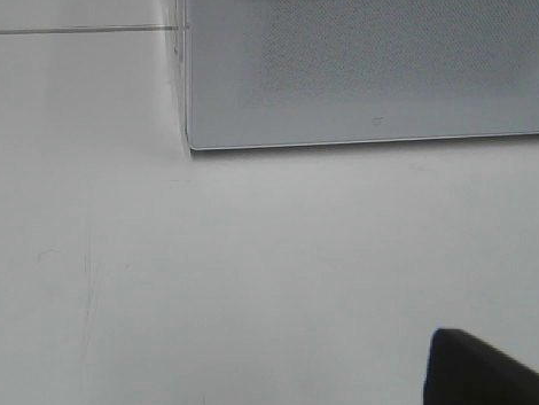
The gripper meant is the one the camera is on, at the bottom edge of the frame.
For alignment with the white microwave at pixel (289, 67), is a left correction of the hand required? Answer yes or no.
no
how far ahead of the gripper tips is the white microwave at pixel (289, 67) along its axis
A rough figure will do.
Estimated 15 inches.
